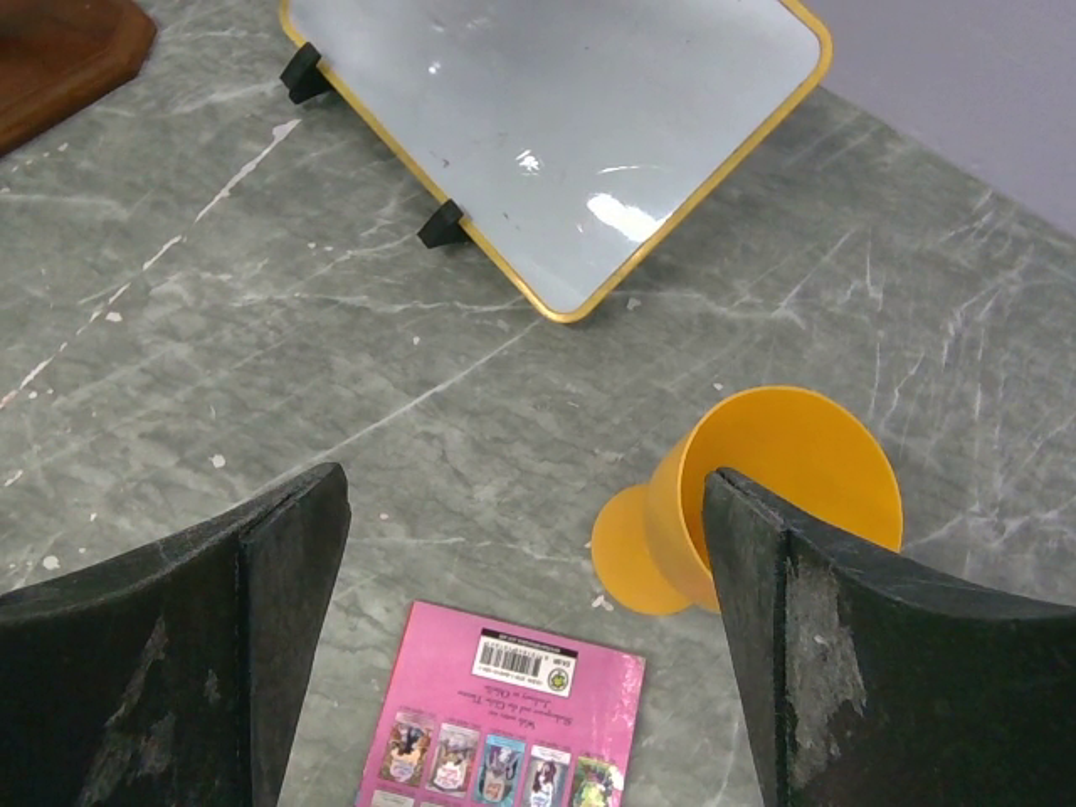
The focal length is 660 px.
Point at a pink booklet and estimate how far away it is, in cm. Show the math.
Location: (505, 723)
Opposite edges: (383, 702), (629, 751)
Span in pixels = √((629 − 383)² + (751 − 702)²) = 251 px
True span ≈ 12.8 cm
Depth = focal length × true span ÷ span in pixels = 660 × 12.8 ÷ 251 = 33.7 cm
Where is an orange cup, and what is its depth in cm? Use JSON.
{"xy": [794, 441], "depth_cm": 25.8}
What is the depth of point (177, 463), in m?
0.365
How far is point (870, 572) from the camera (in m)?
0.086
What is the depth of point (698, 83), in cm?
35.7
